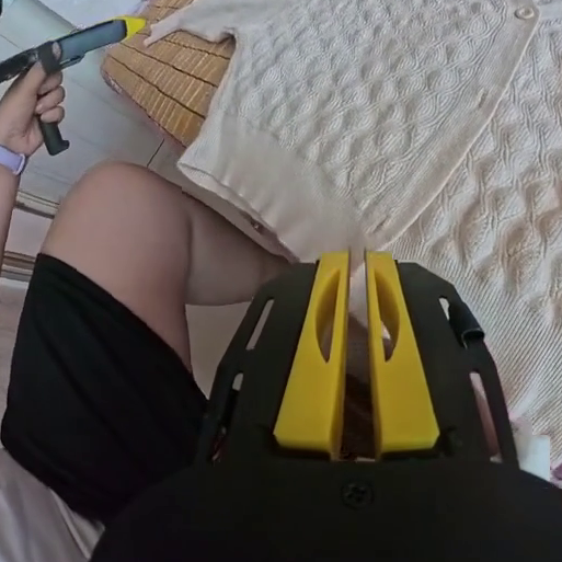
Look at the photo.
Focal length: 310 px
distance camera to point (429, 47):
18.6 cm
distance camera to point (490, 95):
16.0 cm
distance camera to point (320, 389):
7.1 cm
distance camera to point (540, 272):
13.9 cm
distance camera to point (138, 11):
61.6 cm
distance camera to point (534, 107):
14.4 cm
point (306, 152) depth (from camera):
23.6 cm
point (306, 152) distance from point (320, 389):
21.0 cm
